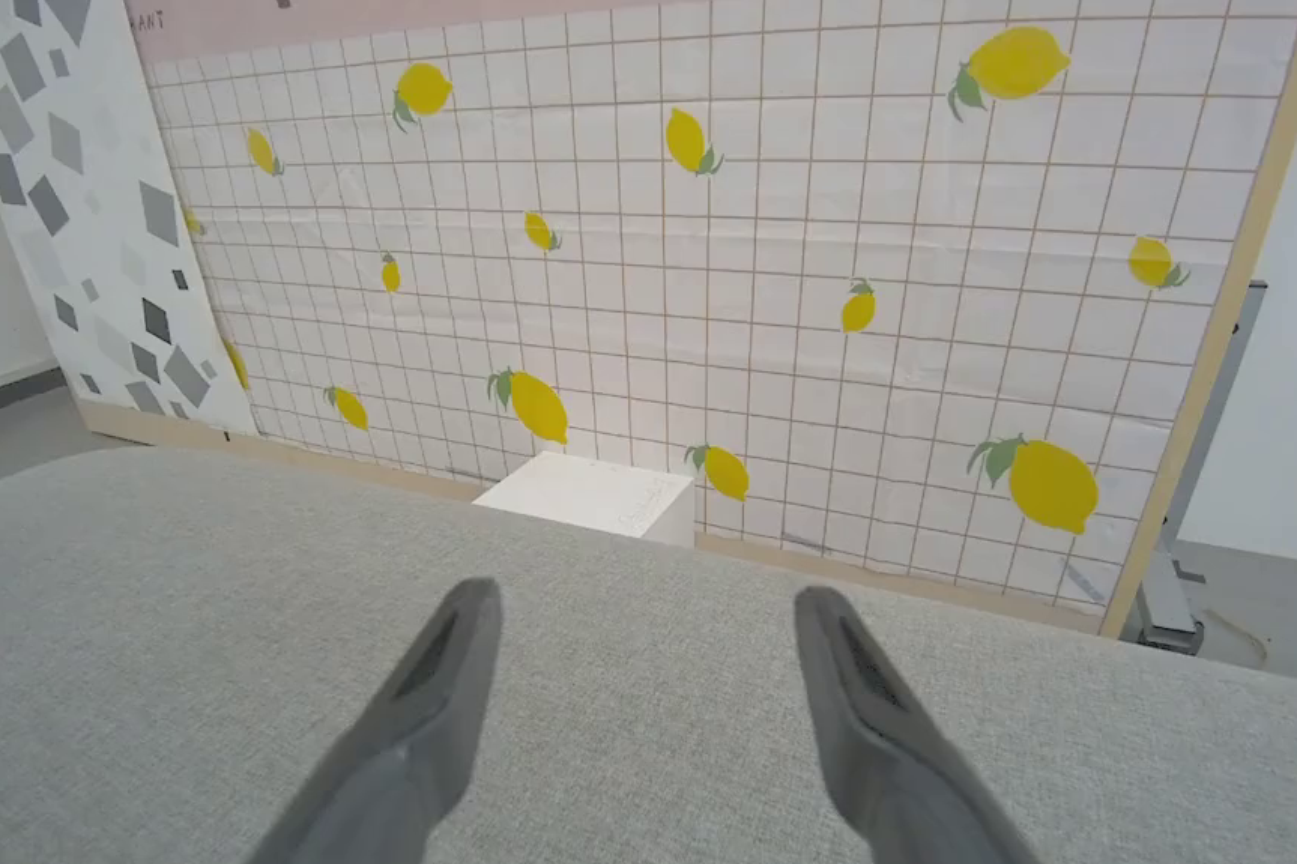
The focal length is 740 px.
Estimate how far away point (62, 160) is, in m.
1.121
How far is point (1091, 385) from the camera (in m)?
0.654
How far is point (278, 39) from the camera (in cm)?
85.2
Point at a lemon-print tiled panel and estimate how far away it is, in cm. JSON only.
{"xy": [711, 223], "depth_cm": 74.0}
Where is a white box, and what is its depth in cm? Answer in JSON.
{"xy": [591, 501], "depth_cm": 85.7}
